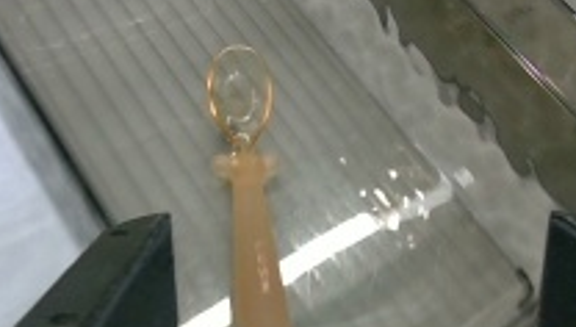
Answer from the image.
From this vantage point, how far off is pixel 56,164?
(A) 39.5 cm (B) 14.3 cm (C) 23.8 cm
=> C
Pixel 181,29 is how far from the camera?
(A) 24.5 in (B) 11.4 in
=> B
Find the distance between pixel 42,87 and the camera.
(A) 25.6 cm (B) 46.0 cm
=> A
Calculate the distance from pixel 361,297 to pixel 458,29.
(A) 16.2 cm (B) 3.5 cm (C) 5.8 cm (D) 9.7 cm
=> A
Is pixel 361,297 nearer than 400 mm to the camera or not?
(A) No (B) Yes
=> B
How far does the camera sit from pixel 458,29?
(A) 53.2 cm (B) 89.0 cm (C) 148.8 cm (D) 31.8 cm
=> D
